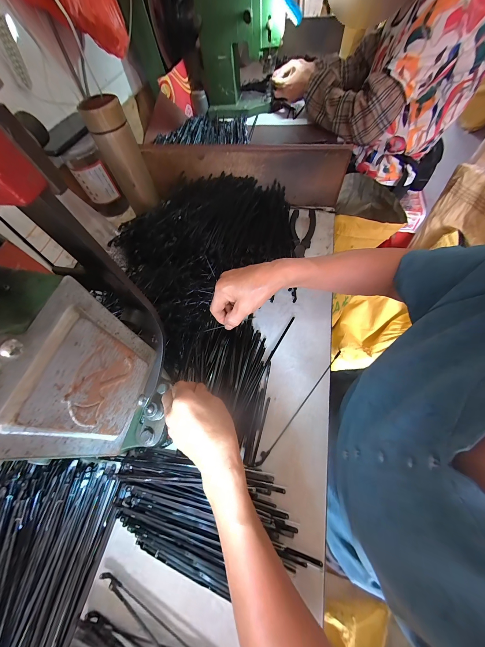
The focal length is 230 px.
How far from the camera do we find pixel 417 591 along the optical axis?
162 mm

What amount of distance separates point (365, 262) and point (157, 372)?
309mm

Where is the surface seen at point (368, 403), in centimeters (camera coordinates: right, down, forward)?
(14.1, 9.0, 25.5)

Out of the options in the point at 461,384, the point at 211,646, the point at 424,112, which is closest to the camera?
the point at 461,384

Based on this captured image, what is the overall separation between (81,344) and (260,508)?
0.264m

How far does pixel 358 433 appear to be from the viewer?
255 mm

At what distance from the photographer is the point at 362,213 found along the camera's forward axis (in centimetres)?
68.1

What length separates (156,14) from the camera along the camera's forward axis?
1.939 ft

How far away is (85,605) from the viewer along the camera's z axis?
0.242m

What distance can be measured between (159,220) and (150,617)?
20.53 inches

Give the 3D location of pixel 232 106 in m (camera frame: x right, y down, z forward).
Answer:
(-0.033, -0.685, 0.721)

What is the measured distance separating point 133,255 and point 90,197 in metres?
0.210

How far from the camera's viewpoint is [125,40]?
1.549ft

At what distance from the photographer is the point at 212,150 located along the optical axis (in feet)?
1.513

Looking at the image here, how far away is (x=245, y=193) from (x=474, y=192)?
73.6 cm

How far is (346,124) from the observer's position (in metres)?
0.594

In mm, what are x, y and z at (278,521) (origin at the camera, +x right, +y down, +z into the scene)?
(41, 223, 257)

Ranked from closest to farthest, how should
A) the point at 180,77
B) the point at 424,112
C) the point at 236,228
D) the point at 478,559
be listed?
the point at 478,559 → the point at 236,228 → the point at 424,112 → the point at 180,77

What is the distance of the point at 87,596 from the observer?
0.808 feet

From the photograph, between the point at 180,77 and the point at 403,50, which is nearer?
the point at 403,50

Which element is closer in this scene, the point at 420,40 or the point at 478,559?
the point at 478,559

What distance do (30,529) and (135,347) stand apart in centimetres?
27.9

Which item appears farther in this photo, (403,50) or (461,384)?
(403,50)
